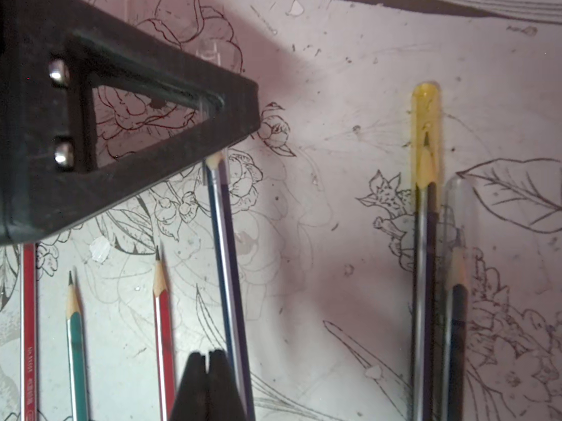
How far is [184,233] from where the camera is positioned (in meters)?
0.157

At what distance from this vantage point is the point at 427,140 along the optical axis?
148mm

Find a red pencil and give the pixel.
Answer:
(27,353)

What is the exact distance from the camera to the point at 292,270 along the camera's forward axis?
154 mm

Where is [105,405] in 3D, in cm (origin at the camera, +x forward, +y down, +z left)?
(15.7, 8.6, 8.4)

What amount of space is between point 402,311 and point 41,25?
15.4 centimetres

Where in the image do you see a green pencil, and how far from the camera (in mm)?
(78, 353), 154 mm

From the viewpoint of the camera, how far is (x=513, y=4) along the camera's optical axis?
0.502ft

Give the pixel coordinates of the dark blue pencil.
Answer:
(224,257)

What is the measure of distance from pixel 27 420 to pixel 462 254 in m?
0.206

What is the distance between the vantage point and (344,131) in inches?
6.09

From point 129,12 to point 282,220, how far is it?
5.09 inches

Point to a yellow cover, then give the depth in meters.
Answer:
(426, 127), 0.149 meters

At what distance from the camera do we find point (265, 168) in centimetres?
15.6

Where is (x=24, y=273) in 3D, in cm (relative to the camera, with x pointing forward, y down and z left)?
(15.6, 3.1, 13.1)

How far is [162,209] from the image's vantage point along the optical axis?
15.8cm

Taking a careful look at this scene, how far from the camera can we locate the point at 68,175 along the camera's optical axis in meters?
0.078

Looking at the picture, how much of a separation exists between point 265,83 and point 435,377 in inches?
5.06
